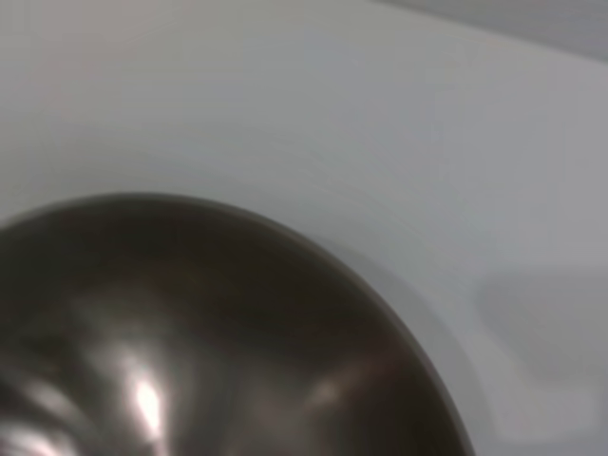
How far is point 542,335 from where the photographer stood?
305 mm

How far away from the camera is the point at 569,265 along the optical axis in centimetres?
32.0

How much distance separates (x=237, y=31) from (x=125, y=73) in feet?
0.246

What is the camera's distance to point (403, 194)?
332 millimetres

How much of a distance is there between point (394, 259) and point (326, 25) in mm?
164

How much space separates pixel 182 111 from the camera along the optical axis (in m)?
0.344

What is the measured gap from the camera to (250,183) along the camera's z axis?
33.0 centimetres

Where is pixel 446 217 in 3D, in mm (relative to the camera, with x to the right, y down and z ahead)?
(78, -7, 328)

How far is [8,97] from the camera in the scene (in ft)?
1.141

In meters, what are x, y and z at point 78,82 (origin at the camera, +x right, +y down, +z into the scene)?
(-0.139, -0.088, 0.348)

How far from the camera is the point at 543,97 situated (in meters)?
0.362

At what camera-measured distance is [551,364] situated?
29.9 centimetres

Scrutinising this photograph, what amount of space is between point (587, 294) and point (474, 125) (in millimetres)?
117

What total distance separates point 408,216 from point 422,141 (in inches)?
2.00

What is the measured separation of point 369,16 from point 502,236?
0.555 feet

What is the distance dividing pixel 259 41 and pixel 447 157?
139 millimetres

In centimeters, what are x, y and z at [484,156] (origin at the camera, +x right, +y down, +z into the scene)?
(10.4, -4.4, 34.5)

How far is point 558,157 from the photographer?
0.347 meters
